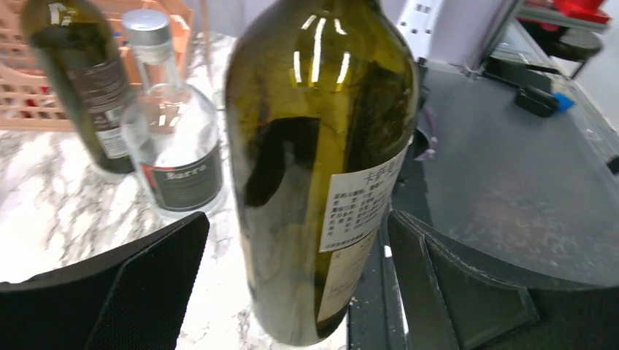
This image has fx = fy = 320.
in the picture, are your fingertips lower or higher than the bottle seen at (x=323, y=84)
lower
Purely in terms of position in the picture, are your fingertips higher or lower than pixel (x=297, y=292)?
higher
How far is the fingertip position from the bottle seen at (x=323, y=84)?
78mm
